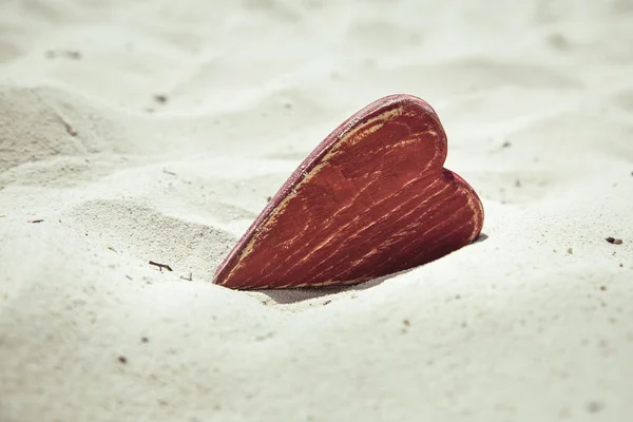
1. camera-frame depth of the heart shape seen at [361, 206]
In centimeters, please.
35.7 centimeters.
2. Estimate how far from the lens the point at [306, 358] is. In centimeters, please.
29.6 centimeters.
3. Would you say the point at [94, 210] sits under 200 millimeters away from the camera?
No.
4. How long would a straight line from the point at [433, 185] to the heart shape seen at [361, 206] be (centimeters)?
3.0 centimeters.
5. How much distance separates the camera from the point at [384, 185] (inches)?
14.0 inches.
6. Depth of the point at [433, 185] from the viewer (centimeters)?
35.8 centimeters.
